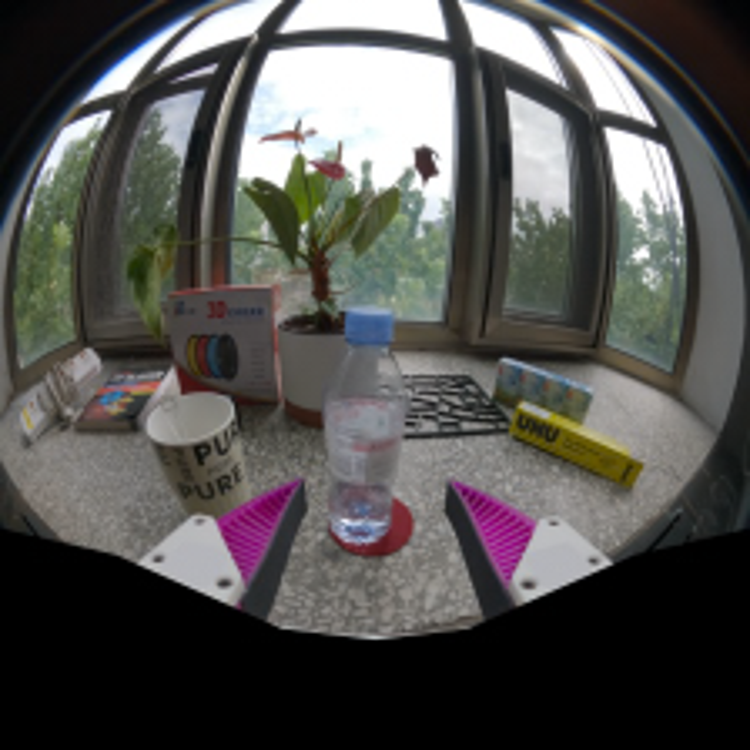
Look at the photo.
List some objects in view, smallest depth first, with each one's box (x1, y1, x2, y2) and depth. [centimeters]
white paper cup: [147, 392, 251, 519]; 17.7 cm
clear plastic water bottle: [325, 308, 408, 546]; 18.8 cm
red round coaster: [328, 499, 412, 556]; 26.6 cm
yellow UHU glue box: [509, 402, 643, 485]; 40.2 cm
white plant pot: [278, 328, 348, 429]; 40.6 cm
green potted plant: [127, 121, 439, 425]; 42.9 cm
3D filament box: [167, 285, 281, 402]; 44.5 cm
light blue tissue pack: [492, 358, 593, 422]; 51.5 cm
black lattice trivet: [405, 375, 509, 439]; 54.0 cm

